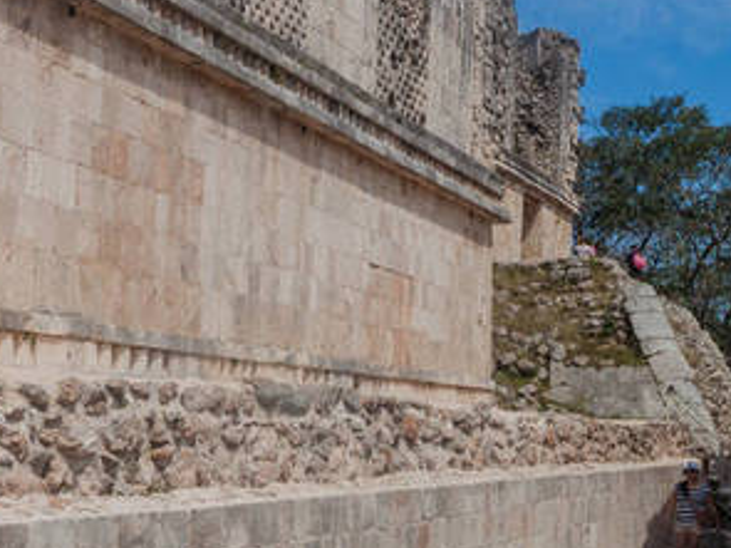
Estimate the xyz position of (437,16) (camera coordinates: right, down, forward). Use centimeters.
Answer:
(85, -316, 1635)

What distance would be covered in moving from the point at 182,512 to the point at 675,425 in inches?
588

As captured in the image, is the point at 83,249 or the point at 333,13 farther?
the point at 333,13

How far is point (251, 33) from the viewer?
34.0ft

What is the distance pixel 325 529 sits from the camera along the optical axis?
7.75 m

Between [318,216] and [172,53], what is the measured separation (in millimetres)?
2858

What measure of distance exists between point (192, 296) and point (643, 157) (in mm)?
36593

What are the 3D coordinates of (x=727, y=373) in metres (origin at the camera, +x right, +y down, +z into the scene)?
(7.03, 1.99, 26.57)

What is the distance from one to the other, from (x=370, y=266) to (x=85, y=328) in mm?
5089

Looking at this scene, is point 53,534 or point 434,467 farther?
point 434,467

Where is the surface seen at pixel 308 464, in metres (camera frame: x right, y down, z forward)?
(-0.37, 1.24, 8.33)

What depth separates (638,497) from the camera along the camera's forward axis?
53.9 feet

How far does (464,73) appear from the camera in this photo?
57.5ft

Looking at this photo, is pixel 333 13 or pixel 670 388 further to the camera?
pixel 670 388

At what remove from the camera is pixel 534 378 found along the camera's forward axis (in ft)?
71.5

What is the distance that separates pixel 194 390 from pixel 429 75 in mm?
9635

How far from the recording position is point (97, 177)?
27.7ft

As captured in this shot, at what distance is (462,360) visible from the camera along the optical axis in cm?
1531

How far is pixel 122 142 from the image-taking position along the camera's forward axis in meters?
8.75

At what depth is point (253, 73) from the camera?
10363 mm

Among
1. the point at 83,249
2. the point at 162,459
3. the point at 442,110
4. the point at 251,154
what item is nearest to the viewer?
the point at 162,459

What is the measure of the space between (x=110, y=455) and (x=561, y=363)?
16329 mm

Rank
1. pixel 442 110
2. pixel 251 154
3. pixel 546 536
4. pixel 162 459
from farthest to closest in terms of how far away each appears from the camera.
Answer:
pixel 442 110 > pixel 546 536 > pixel 251 154 > pixel 162 459
